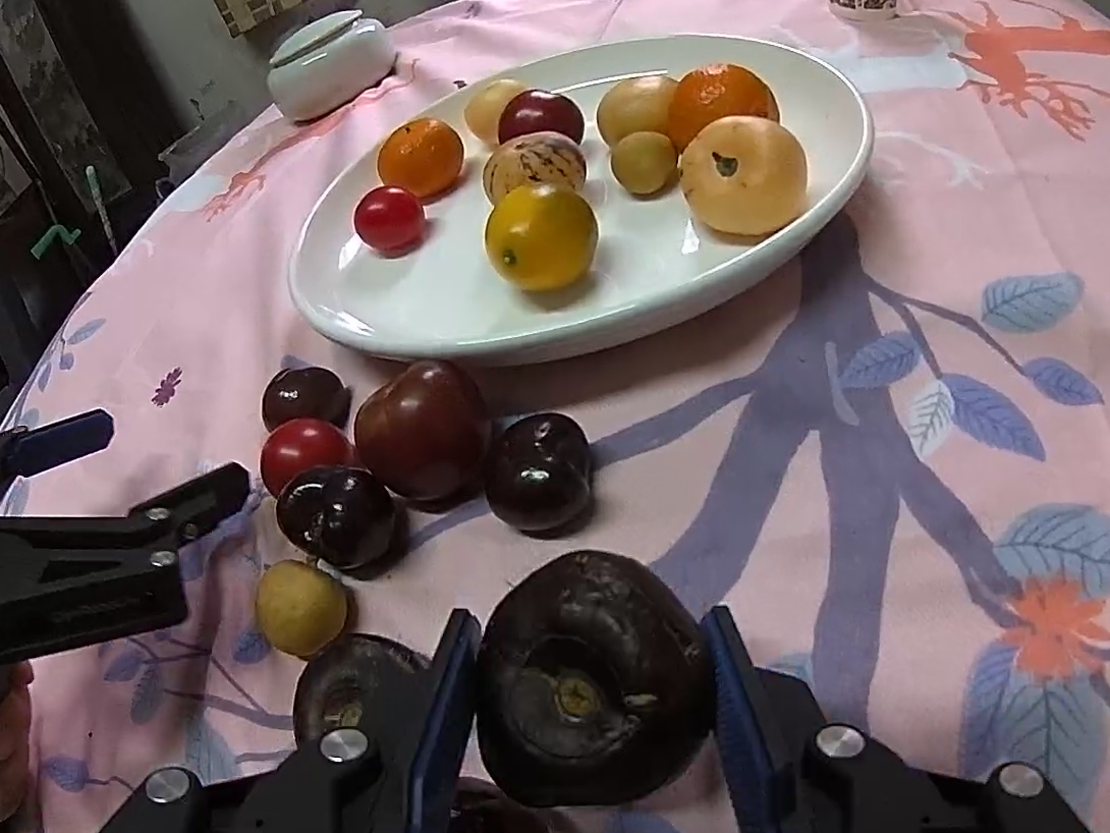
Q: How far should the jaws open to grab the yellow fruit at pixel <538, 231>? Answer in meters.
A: I'd put it at 0.037 meters.
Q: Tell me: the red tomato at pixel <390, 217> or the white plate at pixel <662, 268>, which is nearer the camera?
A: The closer one is the white plate.
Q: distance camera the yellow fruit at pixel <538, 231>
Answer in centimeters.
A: Maybe 19.1 centimeters.
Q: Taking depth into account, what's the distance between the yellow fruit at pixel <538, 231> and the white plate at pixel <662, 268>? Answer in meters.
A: Looks like 0.047 meters.
